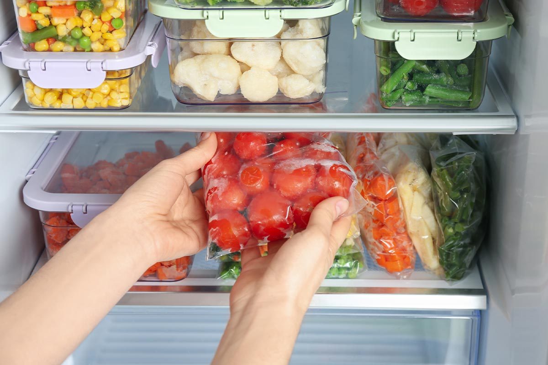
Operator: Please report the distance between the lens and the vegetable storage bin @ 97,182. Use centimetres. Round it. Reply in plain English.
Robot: Measured from the camera, the vegetable storage bin @ 97,182 is 95 cm away.
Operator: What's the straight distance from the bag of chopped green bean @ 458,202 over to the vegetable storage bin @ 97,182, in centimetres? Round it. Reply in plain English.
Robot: The real-world distance between the bag of chopped green bean @ 458,202 and the vegetable storage bin @ 97,182 is approximately 38 cm.
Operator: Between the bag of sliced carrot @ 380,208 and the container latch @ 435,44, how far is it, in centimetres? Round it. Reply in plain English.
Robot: As the crow flies, the container latch @ 435,44 to the bag of sliced carrot @ 380,208 is 20 cm.
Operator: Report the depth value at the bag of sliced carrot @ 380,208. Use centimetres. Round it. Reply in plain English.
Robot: The camera sees the bag of sliced carrot @ 380,208 at a depth of 90 cm.
